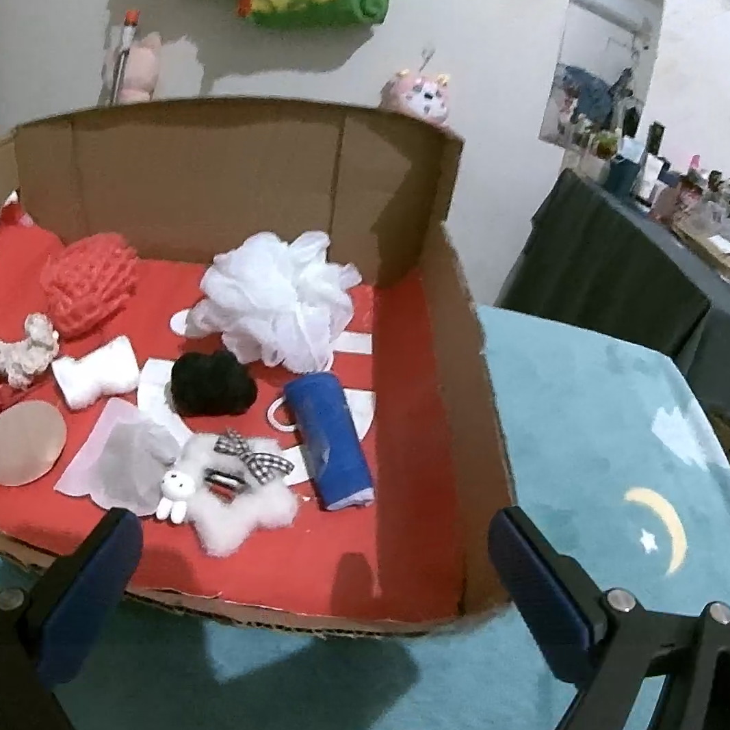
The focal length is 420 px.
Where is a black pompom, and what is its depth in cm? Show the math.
Position in the image: (215, 384)
Opposite edges: (212, 353), (215, 415)
Size in the image = √((215 - 212)² + (415 - 353)²) = 62 px
True size ≈ 3.2 cm
Distance from the camera = focal length × true size / size in the image = 420 × 3.2 / 62 = 21.7 cm
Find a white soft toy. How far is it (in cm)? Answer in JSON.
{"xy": [105, 371], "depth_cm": 20.4}
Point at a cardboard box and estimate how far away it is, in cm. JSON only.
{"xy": [189, 177], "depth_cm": 27.2}
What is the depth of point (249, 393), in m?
0.21
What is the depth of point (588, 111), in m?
2.35
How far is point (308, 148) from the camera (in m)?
0.25
